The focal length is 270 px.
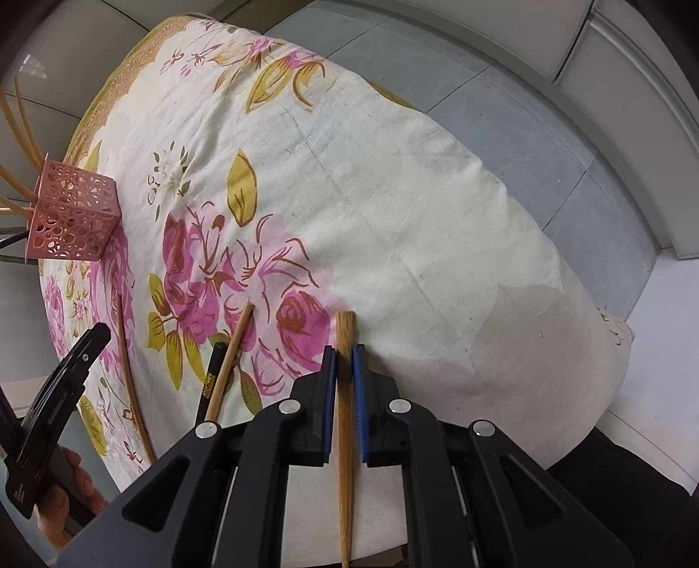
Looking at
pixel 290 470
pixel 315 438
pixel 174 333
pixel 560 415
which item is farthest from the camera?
pixel 174 333

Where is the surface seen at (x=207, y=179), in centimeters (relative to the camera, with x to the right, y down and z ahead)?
(-9.1, -7.3, 15.3)

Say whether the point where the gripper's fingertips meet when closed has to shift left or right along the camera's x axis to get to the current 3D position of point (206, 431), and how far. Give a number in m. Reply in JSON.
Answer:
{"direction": "left", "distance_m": 0.042}

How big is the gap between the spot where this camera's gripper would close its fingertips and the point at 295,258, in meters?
0.058

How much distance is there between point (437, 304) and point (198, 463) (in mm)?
108

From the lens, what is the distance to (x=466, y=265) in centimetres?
11.0

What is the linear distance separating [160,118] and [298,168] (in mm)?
191

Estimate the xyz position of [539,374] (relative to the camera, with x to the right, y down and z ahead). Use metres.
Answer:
(0.093, 0.041, 0.099)

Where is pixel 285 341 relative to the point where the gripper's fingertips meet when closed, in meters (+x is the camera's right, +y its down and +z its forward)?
(-0.032, -0.009, 0.008)

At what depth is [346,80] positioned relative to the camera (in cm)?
12.7

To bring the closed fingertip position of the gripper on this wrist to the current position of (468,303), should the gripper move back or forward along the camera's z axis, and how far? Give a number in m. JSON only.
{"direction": "back", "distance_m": 0.019}

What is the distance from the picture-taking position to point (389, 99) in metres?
0.121

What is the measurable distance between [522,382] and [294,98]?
0.203 m

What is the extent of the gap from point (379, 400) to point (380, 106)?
5.58 inches

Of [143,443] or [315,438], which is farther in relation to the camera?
[143,443]

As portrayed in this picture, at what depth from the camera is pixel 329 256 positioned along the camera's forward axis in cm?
12.9

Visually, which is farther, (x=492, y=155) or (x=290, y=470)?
(x=492, y=155)

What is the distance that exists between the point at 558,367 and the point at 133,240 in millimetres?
311

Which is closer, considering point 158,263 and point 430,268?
point 430,268

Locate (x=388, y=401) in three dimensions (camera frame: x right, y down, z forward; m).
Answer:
(0.014, 0.037, 0.081)

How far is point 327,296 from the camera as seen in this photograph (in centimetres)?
13.0

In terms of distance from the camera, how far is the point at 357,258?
4.93 inches

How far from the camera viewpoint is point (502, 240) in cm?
10.6

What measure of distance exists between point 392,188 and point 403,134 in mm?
31

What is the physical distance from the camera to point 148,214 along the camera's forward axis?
0.569 feet

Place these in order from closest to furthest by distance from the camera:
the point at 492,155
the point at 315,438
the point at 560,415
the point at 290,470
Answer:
the point at 315,438
the point at 560,415
the point at 290,470
the point at 492,155

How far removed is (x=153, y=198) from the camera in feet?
0.565
